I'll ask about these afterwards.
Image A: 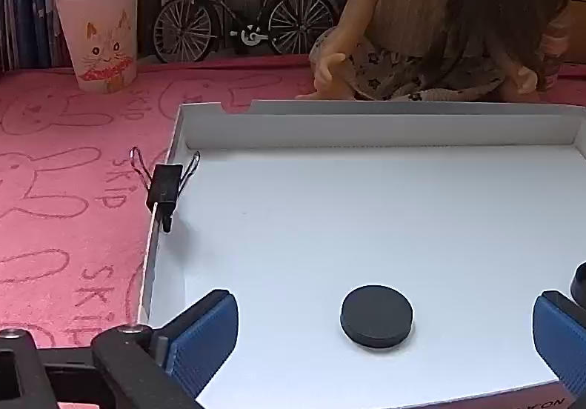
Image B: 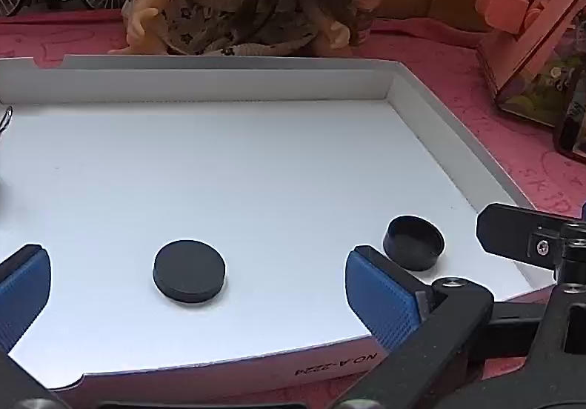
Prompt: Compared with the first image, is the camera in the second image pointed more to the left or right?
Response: right

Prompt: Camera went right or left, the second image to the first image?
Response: left

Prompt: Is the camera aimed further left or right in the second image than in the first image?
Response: right

